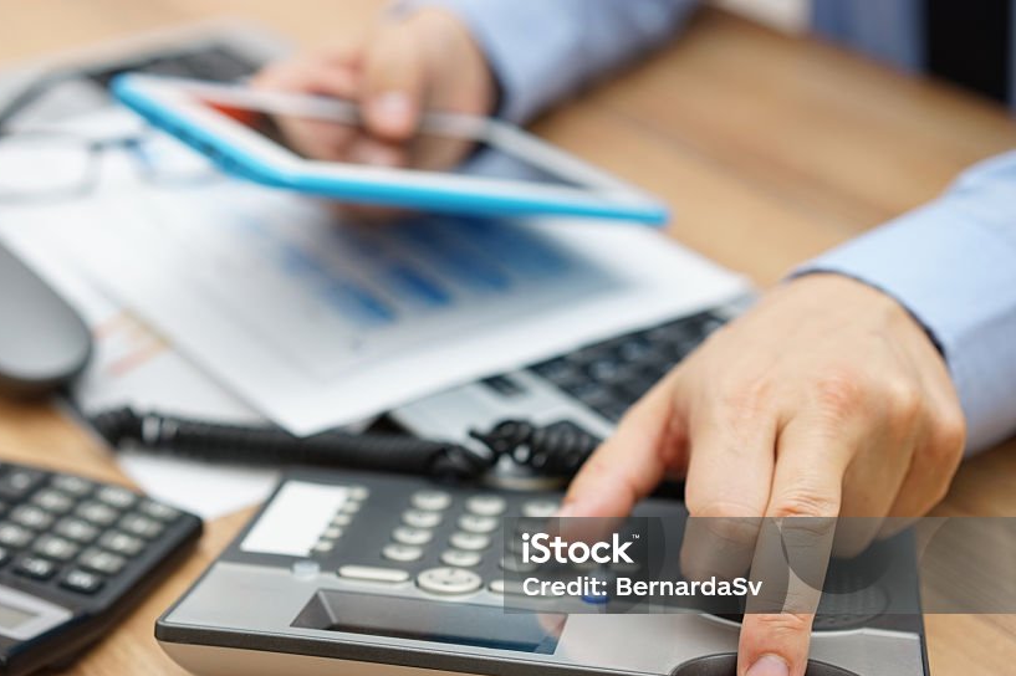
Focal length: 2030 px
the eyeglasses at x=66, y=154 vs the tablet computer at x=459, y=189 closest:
The tablet computer.
